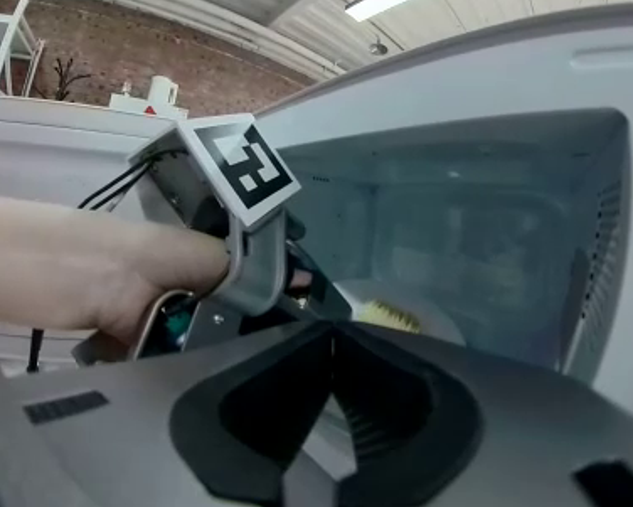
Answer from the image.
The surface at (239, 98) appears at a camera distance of 212 cm.
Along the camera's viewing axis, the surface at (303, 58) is 211 cm out.
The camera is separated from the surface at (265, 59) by 214 cm.
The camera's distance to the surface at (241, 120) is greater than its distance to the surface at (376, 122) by 4 cm.
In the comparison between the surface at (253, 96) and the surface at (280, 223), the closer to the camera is the surface at (280, 223).
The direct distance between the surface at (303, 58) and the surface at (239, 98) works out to 80 cm.
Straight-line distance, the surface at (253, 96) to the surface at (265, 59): 46 cm.
